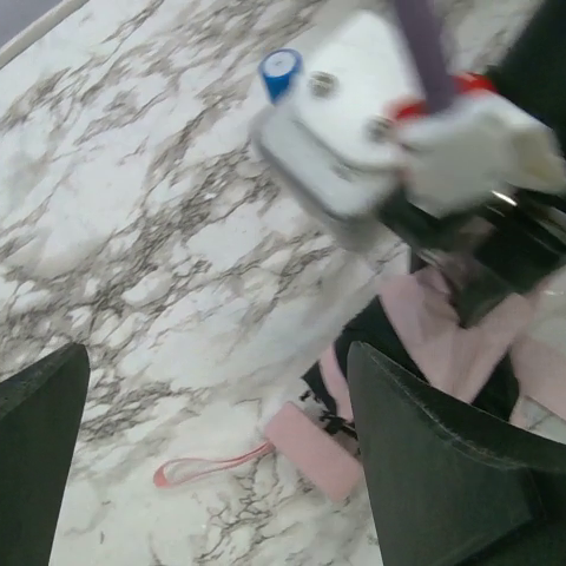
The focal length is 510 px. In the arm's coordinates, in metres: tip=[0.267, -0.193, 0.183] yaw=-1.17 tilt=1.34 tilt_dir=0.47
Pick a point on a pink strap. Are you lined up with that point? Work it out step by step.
Pink strap: at (169, 478)
Where the gripper would land if lowered vertically: (309, 441)
Gap right in the image ≈ -0.090 m
Gap up in the image ≈ -0.015 m
Image right, in the arm's axes = (cos(yaw), sin(yaw)) = (cos(-1.17), sin(-1.17)) = (0.390, -0.921)
Image up, in the arm's axes = (-sin(yaw), cos(yaw)) = (0.921, 0.390)
Move = gap right × image right + gap up × image up = -0.090 × (0.390, -0.921) + (-0.015) × (0.921, 0.390) = (-0.049, 0.077) m
Goal = tip + move = (0.267, -0.193) + (-0.049, 0.077) = (0.218, -0.116) m
Distance to move = √((-0.049)² + 0.077²) = 0.091 m
Lined up (within 0.02 m)? 0.091 ≥ 0.02, so no
